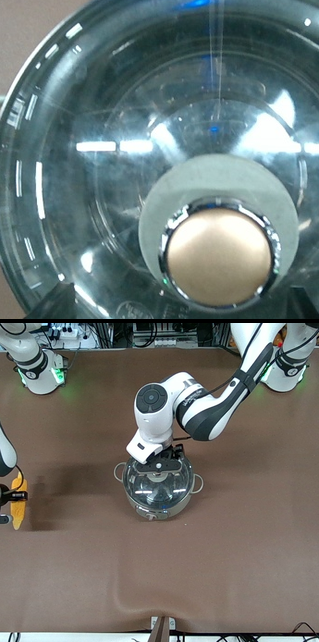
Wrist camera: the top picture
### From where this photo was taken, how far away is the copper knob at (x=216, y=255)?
0.127 metres

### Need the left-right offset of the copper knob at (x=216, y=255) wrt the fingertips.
0.015 metres to the right

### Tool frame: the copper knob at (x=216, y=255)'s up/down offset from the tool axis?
0.035 metres up

